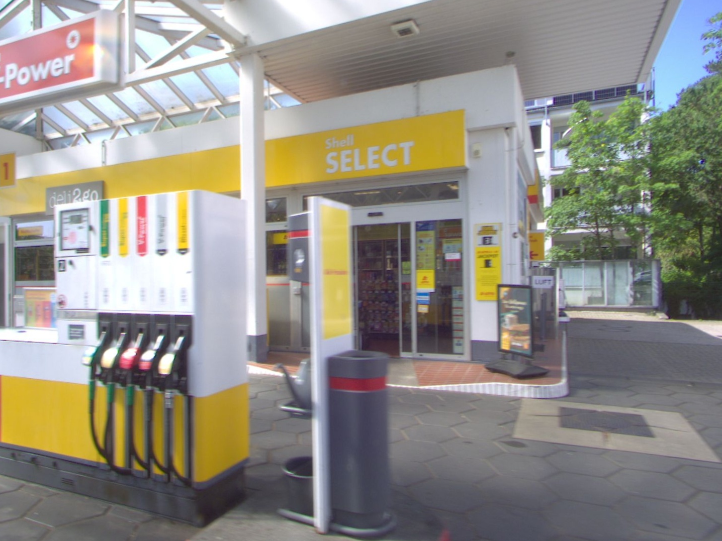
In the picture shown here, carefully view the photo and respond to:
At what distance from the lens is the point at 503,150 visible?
743cm

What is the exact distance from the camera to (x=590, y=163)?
20021mm

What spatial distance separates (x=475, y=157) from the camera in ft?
24.7

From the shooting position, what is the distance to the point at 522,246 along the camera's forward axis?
26.5 feet

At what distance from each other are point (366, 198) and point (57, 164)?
23.4 feet

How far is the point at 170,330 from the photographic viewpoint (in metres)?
2.92

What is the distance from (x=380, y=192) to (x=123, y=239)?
6631 mm

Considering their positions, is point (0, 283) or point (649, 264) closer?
point (0, 283)

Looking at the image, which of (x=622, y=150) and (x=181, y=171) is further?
(x=622, y=150)

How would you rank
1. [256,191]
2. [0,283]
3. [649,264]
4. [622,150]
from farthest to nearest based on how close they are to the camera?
[649,264] > [622,150] > [256,191] > [0,283]

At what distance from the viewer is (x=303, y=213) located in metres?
8.67

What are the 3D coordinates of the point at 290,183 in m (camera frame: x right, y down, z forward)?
(-1.22, -1.44, 8.40)

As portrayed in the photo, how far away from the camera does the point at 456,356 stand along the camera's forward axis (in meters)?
7.66

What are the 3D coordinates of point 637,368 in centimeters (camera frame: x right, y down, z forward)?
(443, 151, 827)

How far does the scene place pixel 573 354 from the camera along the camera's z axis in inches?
367

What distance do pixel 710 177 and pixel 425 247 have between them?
29621 millimetres

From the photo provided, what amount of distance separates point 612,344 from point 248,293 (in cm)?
988

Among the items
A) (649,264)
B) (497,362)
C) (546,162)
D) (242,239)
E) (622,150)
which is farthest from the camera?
(546,162)

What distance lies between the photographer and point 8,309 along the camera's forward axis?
13.6ft

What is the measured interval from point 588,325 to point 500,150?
9.78 m

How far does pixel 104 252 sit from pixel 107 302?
31 centimetres

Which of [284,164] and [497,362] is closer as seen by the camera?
[497,362]

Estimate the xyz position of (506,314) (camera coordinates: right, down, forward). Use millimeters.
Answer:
(1994, 590, 6988)
